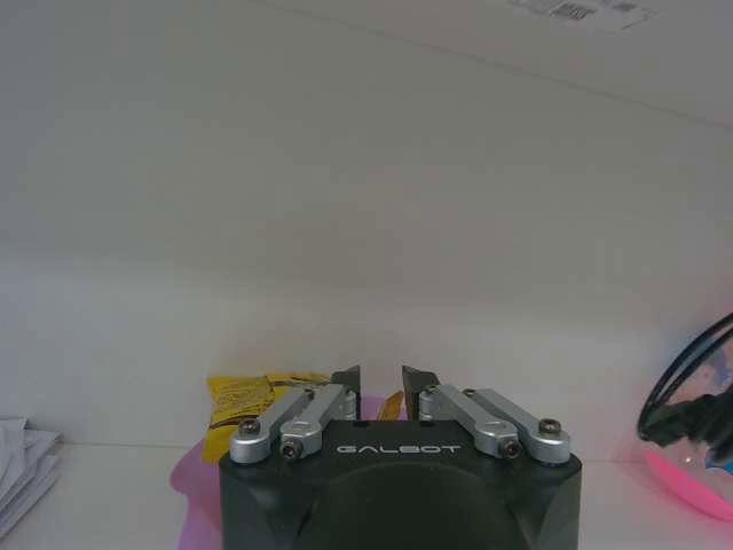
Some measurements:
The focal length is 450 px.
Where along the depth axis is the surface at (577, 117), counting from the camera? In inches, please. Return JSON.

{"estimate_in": 14.6}

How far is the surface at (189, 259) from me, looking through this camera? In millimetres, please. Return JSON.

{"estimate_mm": 342}

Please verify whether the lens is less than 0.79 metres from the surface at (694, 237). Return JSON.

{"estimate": true}

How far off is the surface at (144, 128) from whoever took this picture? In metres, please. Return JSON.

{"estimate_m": 0.309}

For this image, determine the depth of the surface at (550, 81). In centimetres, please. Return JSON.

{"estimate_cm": 35.8}

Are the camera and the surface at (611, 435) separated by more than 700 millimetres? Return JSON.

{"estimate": false}

